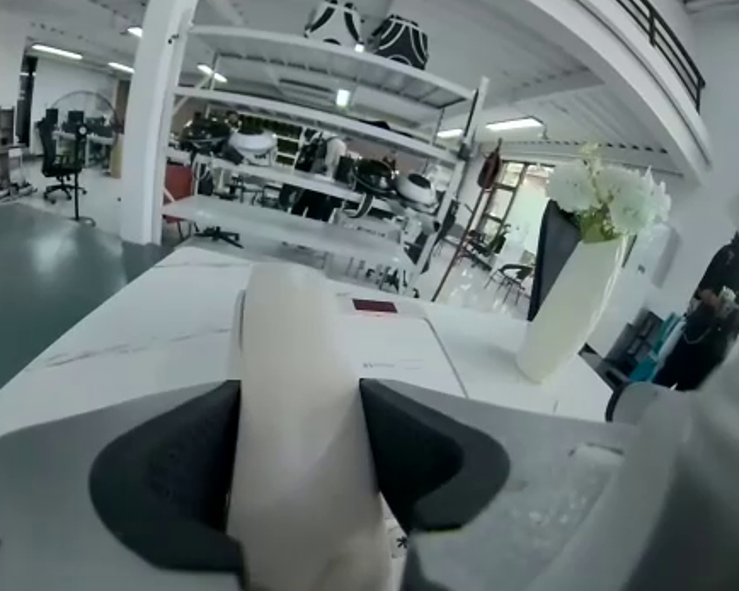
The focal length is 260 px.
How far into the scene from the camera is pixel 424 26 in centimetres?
178.2

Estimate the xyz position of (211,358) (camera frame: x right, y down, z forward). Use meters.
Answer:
(-0.130, 0.059, 0.192)

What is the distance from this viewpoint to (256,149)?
130.2 cm

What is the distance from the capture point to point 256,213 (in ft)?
6.106

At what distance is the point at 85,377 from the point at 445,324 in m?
0.405

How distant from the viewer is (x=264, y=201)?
12.817 ft

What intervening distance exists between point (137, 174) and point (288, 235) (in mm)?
1150

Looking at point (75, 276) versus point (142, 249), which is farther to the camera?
point (142, 249)

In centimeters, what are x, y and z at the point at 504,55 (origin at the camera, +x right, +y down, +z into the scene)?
(158.2, -233.0, 194.5)

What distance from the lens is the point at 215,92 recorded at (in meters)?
1.037

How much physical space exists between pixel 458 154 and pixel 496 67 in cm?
206.3

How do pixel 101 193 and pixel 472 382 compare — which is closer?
pixel 472 382

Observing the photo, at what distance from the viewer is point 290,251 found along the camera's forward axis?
276.7cm

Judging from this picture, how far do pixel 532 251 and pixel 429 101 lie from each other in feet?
12.597

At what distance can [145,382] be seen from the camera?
14.5 centimetres

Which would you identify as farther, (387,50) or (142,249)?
(142,249)

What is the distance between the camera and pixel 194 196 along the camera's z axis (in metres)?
1.767

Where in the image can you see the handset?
[292,358]
